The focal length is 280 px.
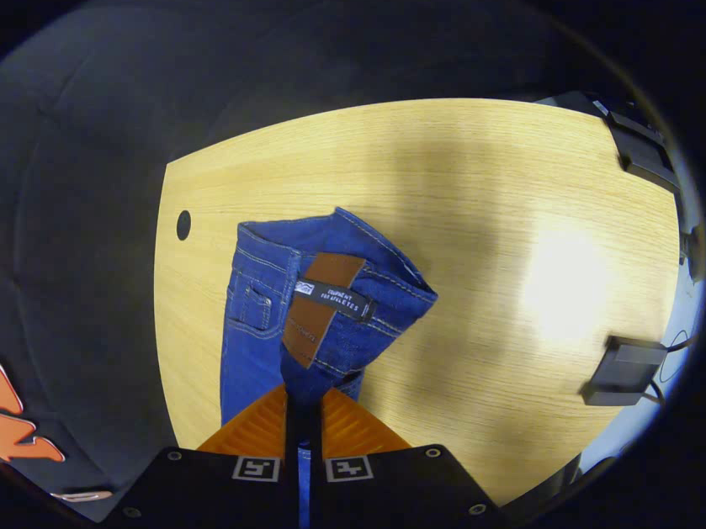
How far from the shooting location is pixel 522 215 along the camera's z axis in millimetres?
135

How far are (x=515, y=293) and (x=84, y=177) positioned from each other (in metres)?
0.549

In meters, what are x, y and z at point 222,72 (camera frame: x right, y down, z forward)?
(-0.269, -0.523, 0.425)

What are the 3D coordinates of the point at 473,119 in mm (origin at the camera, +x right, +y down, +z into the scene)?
(87, -108, 145)

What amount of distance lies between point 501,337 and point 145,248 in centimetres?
55.0

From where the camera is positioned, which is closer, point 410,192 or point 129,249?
point 410,192

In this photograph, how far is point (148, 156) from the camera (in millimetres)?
352

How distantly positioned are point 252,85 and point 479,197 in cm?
57.0

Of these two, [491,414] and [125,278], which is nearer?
[491,414]

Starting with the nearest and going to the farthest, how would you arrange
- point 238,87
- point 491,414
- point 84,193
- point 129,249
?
point 491,414 < point 84,193 < point 129,249 < point 238,87

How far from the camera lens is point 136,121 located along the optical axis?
0.300 meters

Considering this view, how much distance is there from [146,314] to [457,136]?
0.591 m

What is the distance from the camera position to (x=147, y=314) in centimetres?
42.0

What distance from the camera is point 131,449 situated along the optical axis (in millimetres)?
361

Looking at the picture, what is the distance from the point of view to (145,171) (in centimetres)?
35.8

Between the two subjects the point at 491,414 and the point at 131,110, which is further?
the point at 131,110

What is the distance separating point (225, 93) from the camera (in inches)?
17.96

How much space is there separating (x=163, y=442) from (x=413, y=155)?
2.984 ft

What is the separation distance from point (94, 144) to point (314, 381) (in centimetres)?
50.0

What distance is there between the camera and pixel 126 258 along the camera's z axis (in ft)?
1.183

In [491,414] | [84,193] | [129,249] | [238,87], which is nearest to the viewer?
[491,414]

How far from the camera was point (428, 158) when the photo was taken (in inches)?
6.47

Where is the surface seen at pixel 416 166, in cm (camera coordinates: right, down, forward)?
(4.6, -7.4, 16.9)
